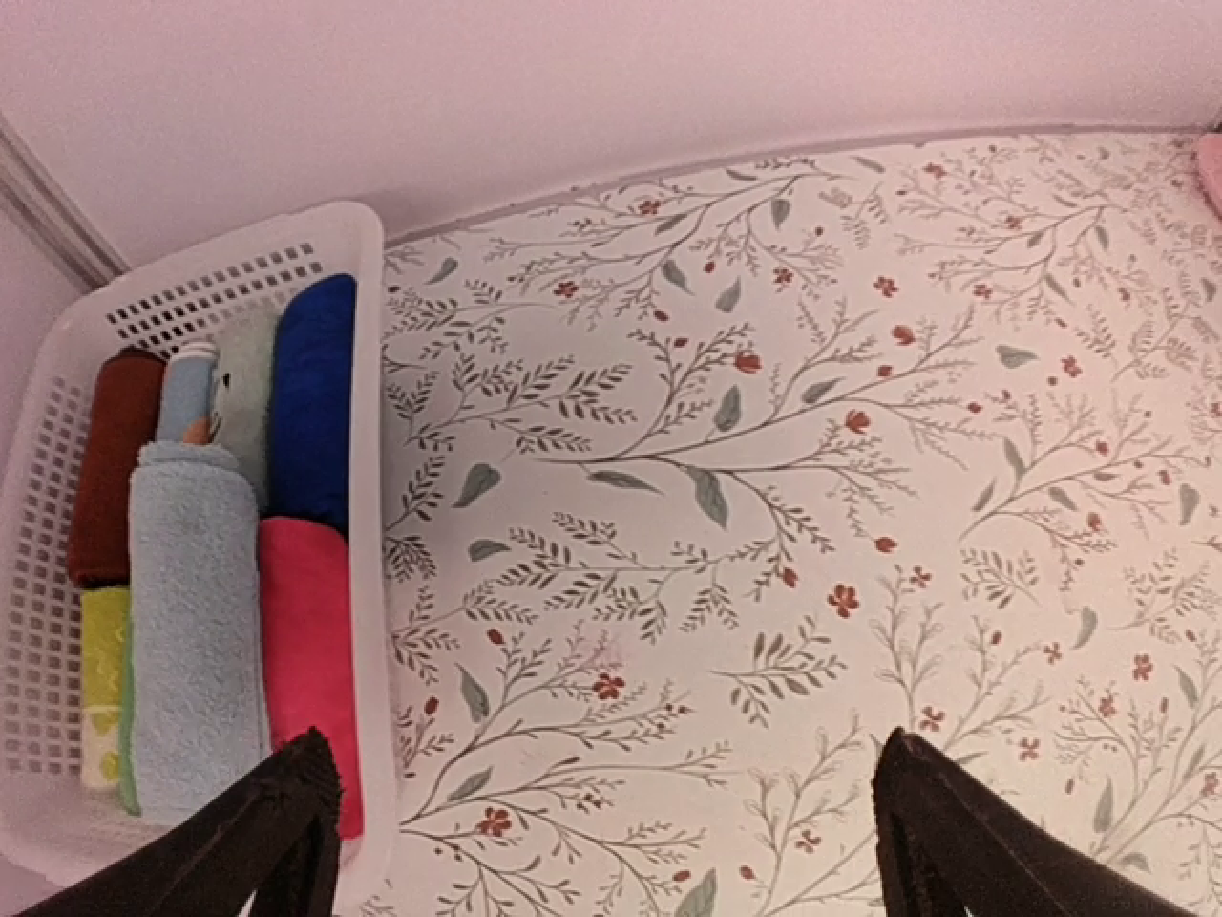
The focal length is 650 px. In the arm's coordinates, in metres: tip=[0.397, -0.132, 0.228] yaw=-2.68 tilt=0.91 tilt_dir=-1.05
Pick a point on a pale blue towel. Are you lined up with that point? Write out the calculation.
Pale blue towel: pixel (188, 373)
Spot straight below the gripper: (641, 760)
Error right in the image ≈ -0.273 m
Error up in the image ≈ 0.201 m
Image right, in the arm's axes = (cos(yaw), sin(yaw)) = (cos(-2.68), sin(-2.68)) = (-0.895, -0.445)
Image up, in the arm's axes = (-sin(yaw), cos(yaw)) = (0.445, -0.895)
Move = error right · image right + error up · image up = -0.273 · (-0.895, -0.445) + 0.201 · (0.445, -0.895) = (0.334, -0.058) m
Target = tip + move = (0.397, -0.132) + (0.334, -0.058) = (0.731, -0.190) m
Distance to move = √(0.334² + (-0.058)²) = 0.339 m
Lined up (within 0.02 m)? 0.339 ≥ 0.02, so no
